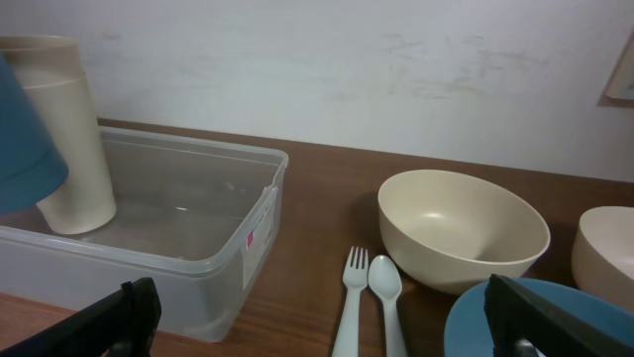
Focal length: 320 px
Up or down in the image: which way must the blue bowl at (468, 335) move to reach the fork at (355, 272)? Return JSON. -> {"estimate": "up"}
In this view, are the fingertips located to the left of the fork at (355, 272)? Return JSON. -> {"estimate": true}
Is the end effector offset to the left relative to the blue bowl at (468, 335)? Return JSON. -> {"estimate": true}
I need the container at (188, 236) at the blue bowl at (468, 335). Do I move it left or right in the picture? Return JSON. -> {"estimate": "right"}
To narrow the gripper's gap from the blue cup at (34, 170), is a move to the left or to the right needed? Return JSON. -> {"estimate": "left"}
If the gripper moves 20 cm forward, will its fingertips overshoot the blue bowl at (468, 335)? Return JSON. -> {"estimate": true}
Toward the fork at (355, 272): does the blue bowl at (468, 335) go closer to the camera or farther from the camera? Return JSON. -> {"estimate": "farther"}
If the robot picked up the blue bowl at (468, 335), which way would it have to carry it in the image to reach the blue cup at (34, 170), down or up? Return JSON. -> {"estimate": "up"}
